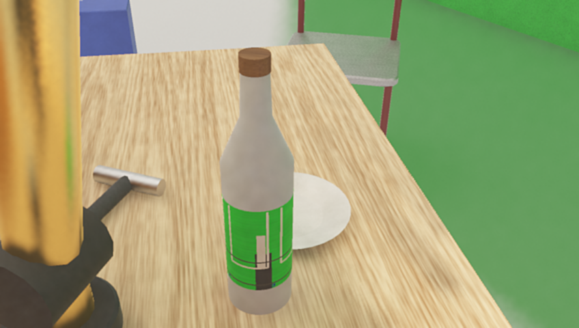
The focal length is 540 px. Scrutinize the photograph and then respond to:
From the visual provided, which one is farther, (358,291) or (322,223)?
(322,223)

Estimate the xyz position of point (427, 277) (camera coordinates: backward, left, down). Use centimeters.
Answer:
(-67.2, -17.2, 14.1)

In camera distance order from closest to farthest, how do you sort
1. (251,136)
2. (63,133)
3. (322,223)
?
(63,133) → (251,136) → (322,223)

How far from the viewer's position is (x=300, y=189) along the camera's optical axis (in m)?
0.810

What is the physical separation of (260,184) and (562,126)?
7.931 feet

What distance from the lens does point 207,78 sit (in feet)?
3.810

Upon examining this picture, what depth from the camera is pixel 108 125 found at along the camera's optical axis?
0.983 m

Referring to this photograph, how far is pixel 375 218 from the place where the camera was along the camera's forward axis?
30.22 inches

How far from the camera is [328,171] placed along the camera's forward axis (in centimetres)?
86.7

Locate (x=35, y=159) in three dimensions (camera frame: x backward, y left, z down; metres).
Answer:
(-0.417, 0.197, -0.003)

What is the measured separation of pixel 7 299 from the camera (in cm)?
49.5

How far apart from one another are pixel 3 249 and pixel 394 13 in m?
1.871

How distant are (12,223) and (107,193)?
12.27 inches

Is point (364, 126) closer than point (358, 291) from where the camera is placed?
No

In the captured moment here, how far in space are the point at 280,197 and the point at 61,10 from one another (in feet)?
0.870

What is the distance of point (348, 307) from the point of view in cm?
62.8

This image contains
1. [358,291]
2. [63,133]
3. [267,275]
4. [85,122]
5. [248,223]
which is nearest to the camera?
[63,133]

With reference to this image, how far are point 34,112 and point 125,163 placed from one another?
19.42 inches

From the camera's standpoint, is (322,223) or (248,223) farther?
(322,223)

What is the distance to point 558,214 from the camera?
1972mm

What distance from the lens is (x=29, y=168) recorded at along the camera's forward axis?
0.421 metres

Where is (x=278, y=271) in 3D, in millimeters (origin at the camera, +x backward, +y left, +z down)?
(-590, 12, 118)

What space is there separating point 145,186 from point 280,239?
30.7cm
